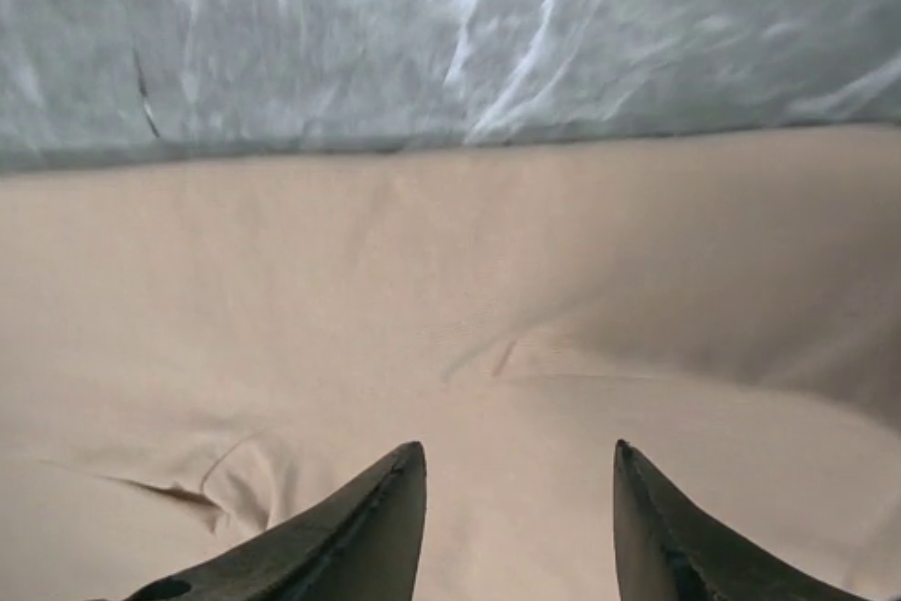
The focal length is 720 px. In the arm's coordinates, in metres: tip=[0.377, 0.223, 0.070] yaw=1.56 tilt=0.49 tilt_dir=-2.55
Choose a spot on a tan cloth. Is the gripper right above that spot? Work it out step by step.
Tan cloth: at (846, 328)
Going straight down, the gripper lands at: (575, 362)
Gap right in the picture ≈ 0.064 m
Gap up in the picture ≈ 0.017 m
Picture right, in the arm's axes = (cos(yaw), sin(yaw)) = (cos(1.56), sin(1.56)) = (0.011, 1.000)
Picture up, in the arm's axes = (-sin(yaw), cos(yaw)) = (-1.000, 0.011)
Move = gap right × picture right + gap up × picture up = 0.064 × (0.011, 1.000) + 0.017 × (-1.000, 0.011) = (-0.016, 0.064) m
Target = tip + move = (0.377, 0.223) + (-0.016, 0.064) = (0.361, 0.287) m
Length of the move = √((-0.016)² + 0.064²) = 0.066 m
Lined up (within 0.02 m)? 0.066 ≥ 0.02, so no
